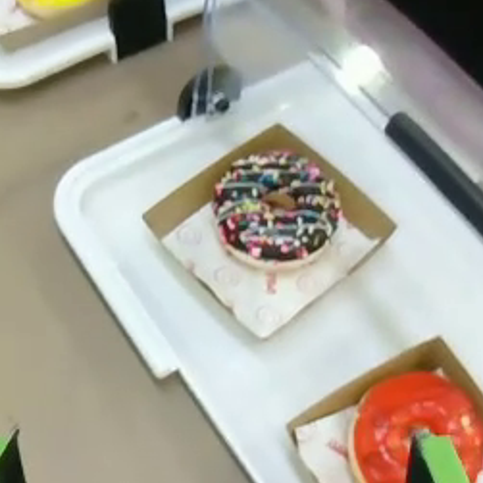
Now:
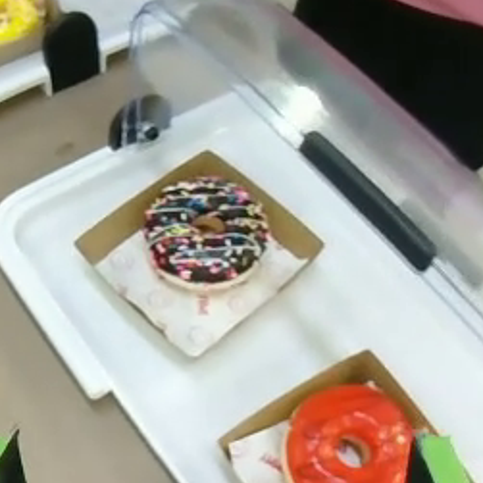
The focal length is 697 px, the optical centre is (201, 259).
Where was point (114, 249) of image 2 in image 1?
[182, 223]
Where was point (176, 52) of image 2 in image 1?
[250, 22]
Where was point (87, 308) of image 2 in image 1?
[153, 284]
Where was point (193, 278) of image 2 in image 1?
[262, 255]
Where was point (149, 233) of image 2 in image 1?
[218, 208]
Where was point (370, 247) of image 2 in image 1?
[441, 229]
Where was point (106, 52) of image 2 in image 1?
[173, 20]
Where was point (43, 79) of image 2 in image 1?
[108, 46]
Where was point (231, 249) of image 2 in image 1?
[303, 227]
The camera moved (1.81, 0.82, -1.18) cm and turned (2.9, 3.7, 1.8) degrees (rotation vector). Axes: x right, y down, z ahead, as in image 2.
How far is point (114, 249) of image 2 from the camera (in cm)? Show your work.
In image 1: (182, 223)
Lens distortion: small
Corrected for the turn = (182, 223) rotated by (-2.9, -3.7, -1.8) degrees = (136, 260)
Shift in x = 136 - 114 = 22 px
Pixels from centre = 136 - 201 = -65 px
Depth = (focal length · move right - pixels from centre · move ahead) / shift = (697 · 1.81 - (-65) · (-1.18)) / 22 = (1261.57 - 76.7) / 22 = 1184.87 / 22 = 53.9 cm
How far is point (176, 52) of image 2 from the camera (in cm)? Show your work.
In image 1: (250, 22)
Lens distortion: too large to triangulate
Depth by eye ≈ 46.6 cm
